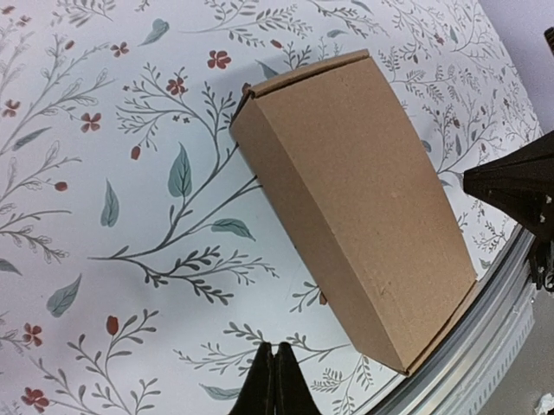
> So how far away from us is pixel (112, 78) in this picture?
15.6 cm.
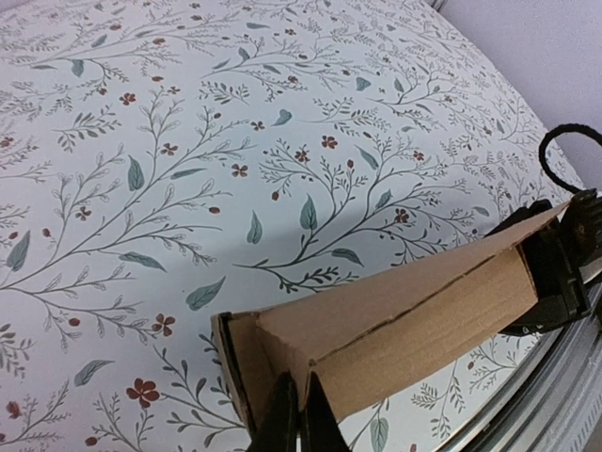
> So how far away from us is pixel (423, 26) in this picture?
53.7 cm.
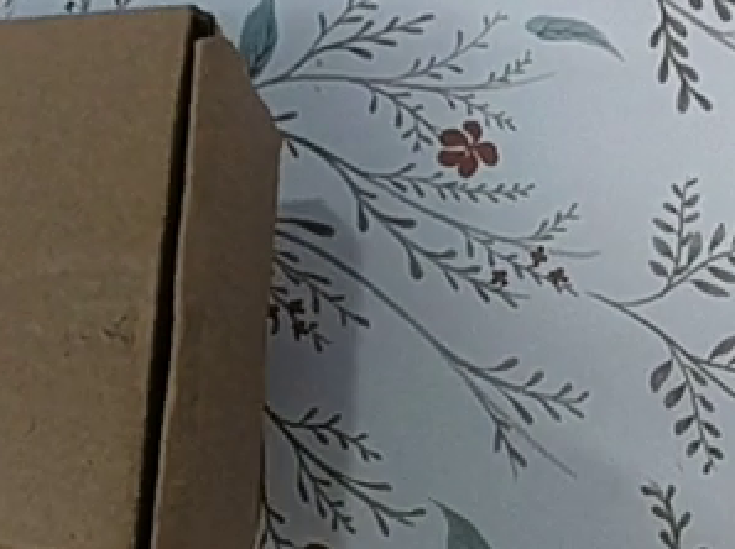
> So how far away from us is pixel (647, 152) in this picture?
18.6 cm.
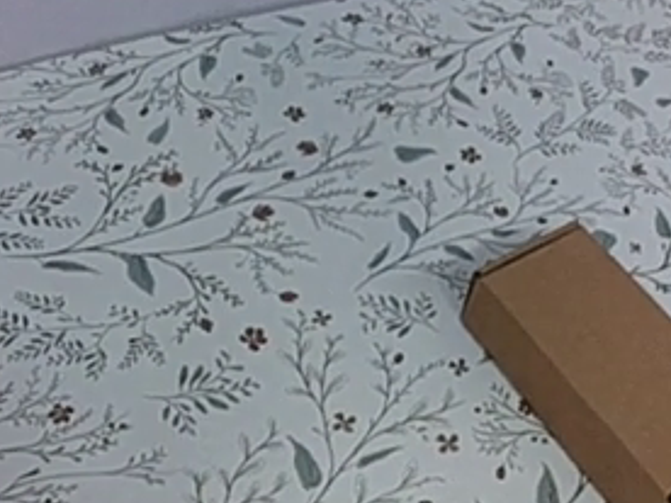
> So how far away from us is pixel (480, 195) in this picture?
61.1 cm.
